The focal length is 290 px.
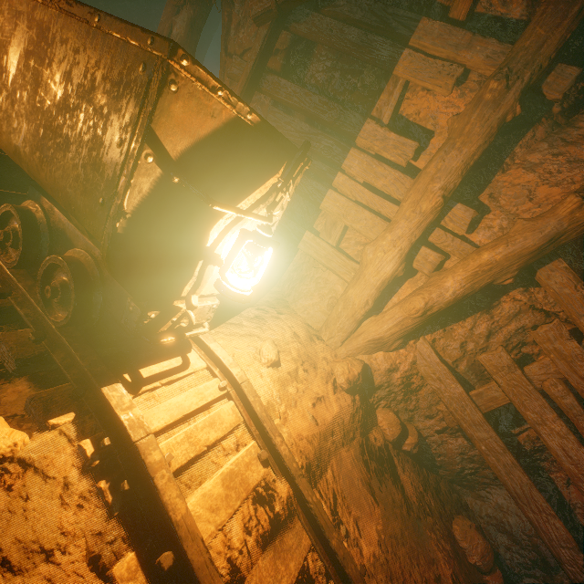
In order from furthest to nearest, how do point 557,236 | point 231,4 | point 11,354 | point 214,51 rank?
point 214,51 → point 231,4 → point 557,236 → point 11,354

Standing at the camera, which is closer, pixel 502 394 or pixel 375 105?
pixel 502 394

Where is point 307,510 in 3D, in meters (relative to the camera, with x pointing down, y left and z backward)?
(1.27, -0.09, -1.70)

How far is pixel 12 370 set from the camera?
52.3 inches

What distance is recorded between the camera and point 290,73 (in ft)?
12.5

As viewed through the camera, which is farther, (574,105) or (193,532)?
(574,105)

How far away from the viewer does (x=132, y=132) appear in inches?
37.4

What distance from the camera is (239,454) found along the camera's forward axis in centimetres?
164

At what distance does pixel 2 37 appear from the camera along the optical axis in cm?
131

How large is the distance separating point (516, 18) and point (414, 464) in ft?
15.1

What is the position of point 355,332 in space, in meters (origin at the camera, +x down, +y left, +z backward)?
(0.44, -0.69, -3.18)

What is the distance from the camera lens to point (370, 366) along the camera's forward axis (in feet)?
10.2

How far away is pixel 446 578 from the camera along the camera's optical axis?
2.40m

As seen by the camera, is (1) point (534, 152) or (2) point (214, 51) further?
(2) point (214, 51)

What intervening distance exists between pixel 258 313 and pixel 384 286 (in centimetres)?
135

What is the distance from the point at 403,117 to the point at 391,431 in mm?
3461

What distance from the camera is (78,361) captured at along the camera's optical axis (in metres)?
1.36

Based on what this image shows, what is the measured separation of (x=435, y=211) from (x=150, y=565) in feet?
9.97

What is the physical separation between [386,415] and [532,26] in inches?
145

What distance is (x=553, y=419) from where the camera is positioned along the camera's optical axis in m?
2.66

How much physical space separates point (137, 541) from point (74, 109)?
164cm

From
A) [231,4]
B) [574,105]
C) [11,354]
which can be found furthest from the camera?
[231,4]

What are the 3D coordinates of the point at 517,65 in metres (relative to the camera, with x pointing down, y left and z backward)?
(-1.83, -1.82, -2.36)
